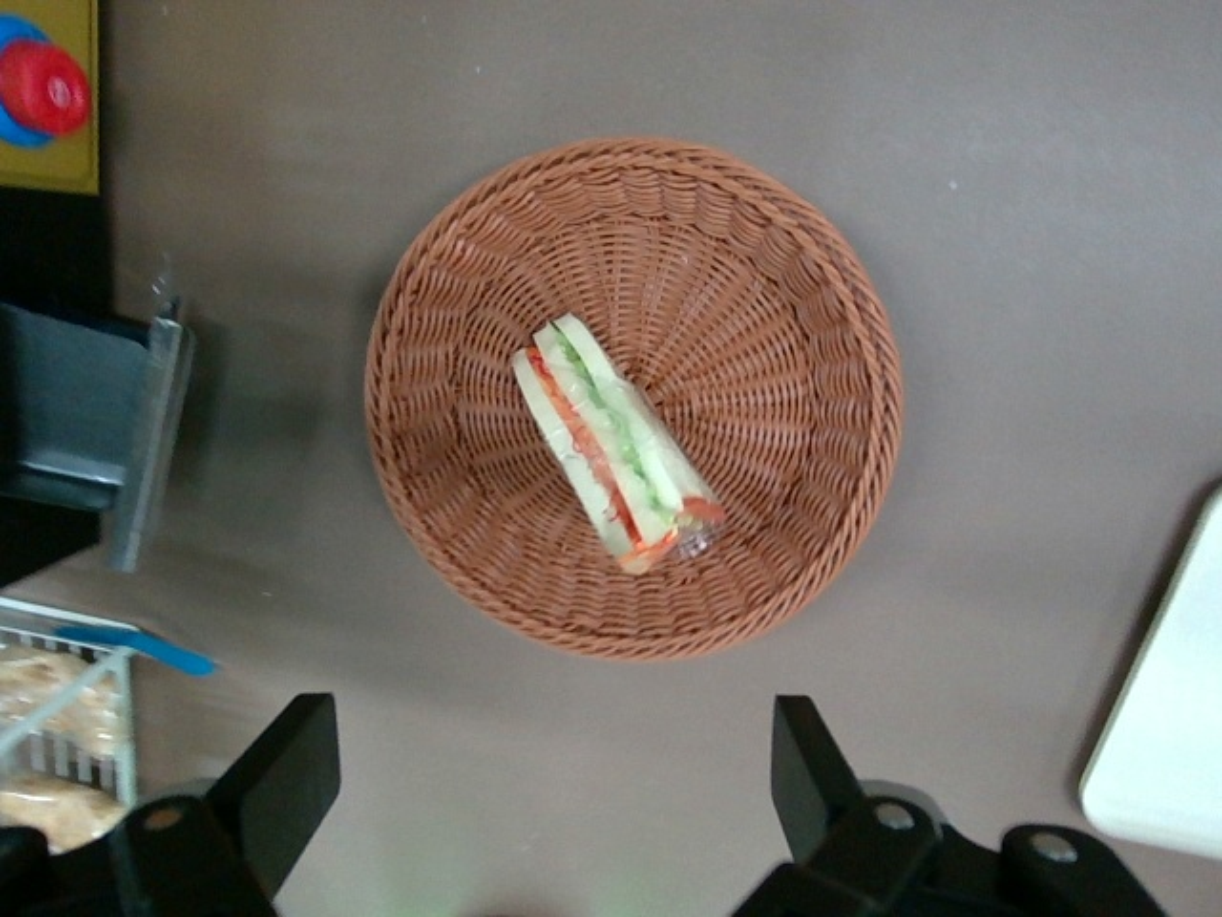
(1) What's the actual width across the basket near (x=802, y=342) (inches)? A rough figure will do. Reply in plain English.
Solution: The basket near (x=802, y=342) is approximately 11 inches in width.
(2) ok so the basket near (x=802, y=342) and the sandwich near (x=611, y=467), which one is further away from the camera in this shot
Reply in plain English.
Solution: Of the two, the basket near (x=802, y=342) and the sandwich near (x=611, y=467), the farther is the basket.
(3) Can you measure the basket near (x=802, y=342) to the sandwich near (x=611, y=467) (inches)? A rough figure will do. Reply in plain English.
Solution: distance from the basket near (x=802, y=342) to the sandwich near (x=611, y=467) is roughly 6 inches
